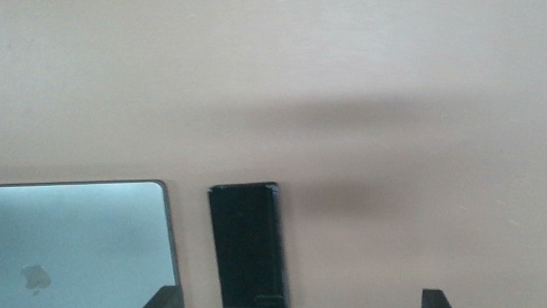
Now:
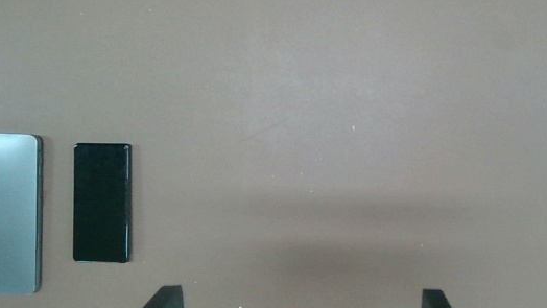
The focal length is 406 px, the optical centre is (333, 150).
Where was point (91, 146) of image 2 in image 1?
[228, 188]
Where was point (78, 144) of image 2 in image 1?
[212, 187]
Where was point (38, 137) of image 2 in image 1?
[161, 183]
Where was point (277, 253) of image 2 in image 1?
[469, 295]
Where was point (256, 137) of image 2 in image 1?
[438, 157]
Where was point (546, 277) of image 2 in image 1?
out of view
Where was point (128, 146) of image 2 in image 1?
[274, 185]
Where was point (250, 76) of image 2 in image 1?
[426, 78]
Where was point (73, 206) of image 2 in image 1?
[215, 260]
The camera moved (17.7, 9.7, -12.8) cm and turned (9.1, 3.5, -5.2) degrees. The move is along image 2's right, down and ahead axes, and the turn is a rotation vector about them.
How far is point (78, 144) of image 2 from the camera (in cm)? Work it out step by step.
Match in image 1: (212, 187)
Lens distortion: small
Without the rotation = (212, 187) rotated by (-9.1, -3.5, 5.2) degrees = (175, 242)
Disparity in y = 242 − 144 = 98 px
Pixels from centre = 242 − 150 = 92 px
Depth = (focal length × move down − pixels from centre × move ahead) / disparity = (406 × 9.7 − 92 × (-12.8)) / 98 = (3938.2 − (-1177.6)) / 98 = 5115.8 / 98 = 52.2 cm
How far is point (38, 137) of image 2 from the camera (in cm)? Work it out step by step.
Match in image 1: (161, 183)
Lens distortion: small
Without the rotation = (161, 183) rotated by (-9.1, -3.5, 5.2) degrees = (121, 233)
Disparity in y = 233 − 137 = 96 px
Pixels from centre = 233 − 150 = 83 px
Depth = (focal length × move down − pixels from centre × move ahead) / disparity = (406 × 9.7 − 83 × (-12.8)) / 96 = (3938.2 − (-1062.4)) / 96 = 5000.6 / 96 = 52.1 cm
